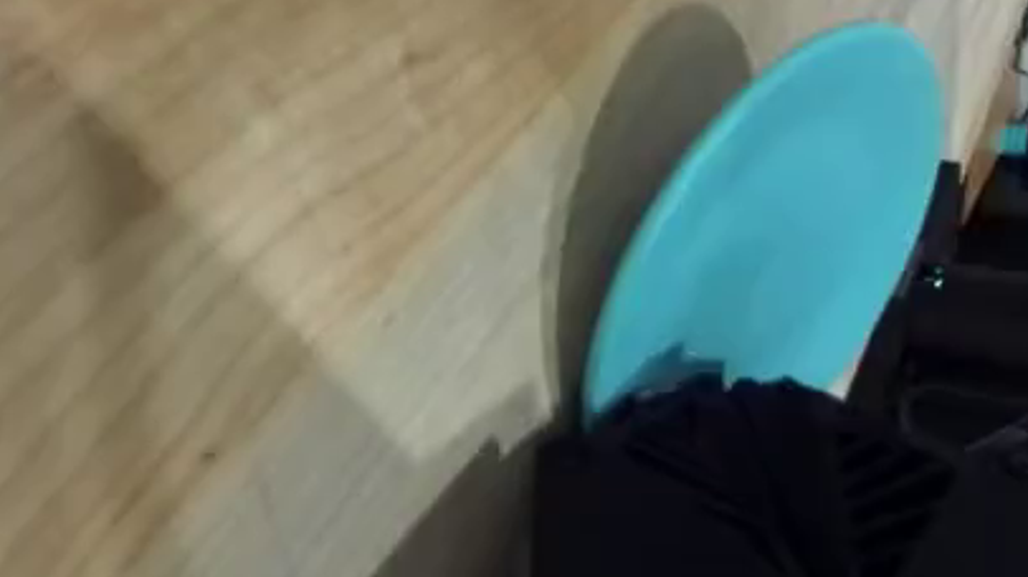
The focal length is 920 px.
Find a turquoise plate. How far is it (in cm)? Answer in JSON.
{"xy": [776, 236], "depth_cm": 18.9}
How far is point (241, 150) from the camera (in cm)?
10.1
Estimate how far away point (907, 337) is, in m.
0.439
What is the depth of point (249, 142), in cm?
10.1
